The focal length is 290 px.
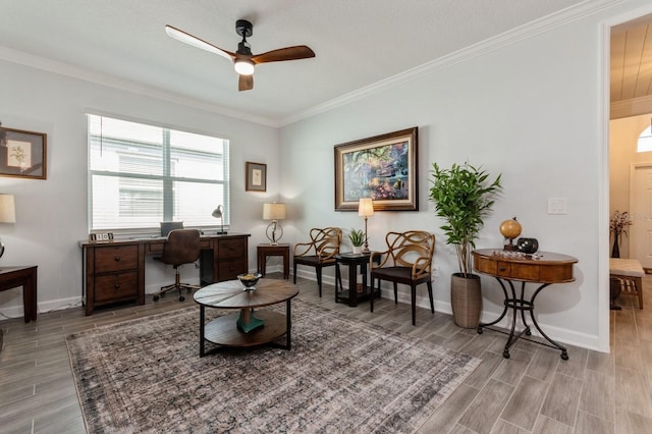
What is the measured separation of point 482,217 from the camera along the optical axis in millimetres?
3045

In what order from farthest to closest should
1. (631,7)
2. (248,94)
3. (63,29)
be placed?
1. (248,94)
2. (63,29)
3. (631,7)

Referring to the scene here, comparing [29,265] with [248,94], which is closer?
[29,265]

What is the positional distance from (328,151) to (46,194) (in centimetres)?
365

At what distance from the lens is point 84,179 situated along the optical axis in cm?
362

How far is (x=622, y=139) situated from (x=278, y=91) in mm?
6183

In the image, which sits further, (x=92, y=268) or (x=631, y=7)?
(x=92, y=268)

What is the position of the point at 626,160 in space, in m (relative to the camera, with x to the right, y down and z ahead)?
(5.43, -1.02, 5.26)

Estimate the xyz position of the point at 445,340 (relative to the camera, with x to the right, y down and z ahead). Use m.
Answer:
(1.08, 1.12, 2.62)

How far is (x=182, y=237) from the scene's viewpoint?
3797mm

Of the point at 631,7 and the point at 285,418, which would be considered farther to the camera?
the point at 631,7

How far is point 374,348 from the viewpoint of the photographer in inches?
96.8

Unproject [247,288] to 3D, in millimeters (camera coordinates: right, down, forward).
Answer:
(-685, 623, 2520)

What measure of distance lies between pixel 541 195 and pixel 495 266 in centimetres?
91

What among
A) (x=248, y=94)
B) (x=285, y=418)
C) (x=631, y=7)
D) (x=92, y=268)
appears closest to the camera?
(x=285, y=418)

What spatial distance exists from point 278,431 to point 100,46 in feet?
12.8

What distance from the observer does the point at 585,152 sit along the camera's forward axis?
246 cm

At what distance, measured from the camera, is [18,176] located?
126 inches

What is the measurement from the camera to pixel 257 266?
5301 mm

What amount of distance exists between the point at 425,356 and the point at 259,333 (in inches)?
54.2

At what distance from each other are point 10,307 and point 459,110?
17.6 ft

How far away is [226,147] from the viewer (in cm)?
500

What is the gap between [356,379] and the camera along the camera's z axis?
2010 millimetres
